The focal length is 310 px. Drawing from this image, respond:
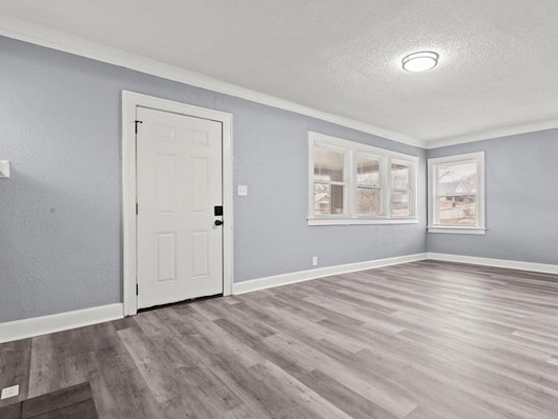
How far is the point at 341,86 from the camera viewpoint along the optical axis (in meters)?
3.87

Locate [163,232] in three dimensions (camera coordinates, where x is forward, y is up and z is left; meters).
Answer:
(3.34, -0.24, 1.22)

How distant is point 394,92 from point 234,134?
215 cm

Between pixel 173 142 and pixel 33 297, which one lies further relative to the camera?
pixel 173 142

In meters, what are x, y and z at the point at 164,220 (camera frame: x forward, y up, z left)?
(3.35, -0.12, 1.21)

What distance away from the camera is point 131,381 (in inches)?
73.3

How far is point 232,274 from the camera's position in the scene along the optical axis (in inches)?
150

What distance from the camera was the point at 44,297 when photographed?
2.70 meters

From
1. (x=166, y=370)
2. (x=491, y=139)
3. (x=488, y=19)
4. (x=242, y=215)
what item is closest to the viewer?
(x=166, y=370)

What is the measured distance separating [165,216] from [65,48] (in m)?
1.72

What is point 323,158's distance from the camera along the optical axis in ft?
16.3

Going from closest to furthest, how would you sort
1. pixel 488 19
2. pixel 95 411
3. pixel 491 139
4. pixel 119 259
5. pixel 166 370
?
pixel 95 411, pixel 166 370, pixel 488 19, pixel 119 259, pixel 491 139

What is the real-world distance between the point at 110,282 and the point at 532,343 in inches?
141

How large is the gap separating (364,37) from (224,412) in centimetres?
299

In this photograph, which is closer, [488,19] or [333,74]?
[488,19]

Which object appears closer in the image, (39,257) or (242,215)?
(39,257)

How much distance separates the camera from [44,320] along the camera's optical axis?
2679mm

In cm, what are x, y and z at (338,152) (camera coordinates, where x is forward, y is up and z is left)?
(518, 96, -101)

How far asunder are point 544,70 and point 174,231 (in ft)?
14.4

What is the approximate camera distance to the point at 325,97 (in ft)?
13.9

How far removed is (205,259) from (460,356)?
2.65 metres

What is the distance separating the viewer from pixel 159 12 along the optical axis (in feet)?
8.19

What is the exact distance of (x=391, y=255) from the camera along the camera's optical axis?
5932 millimetres
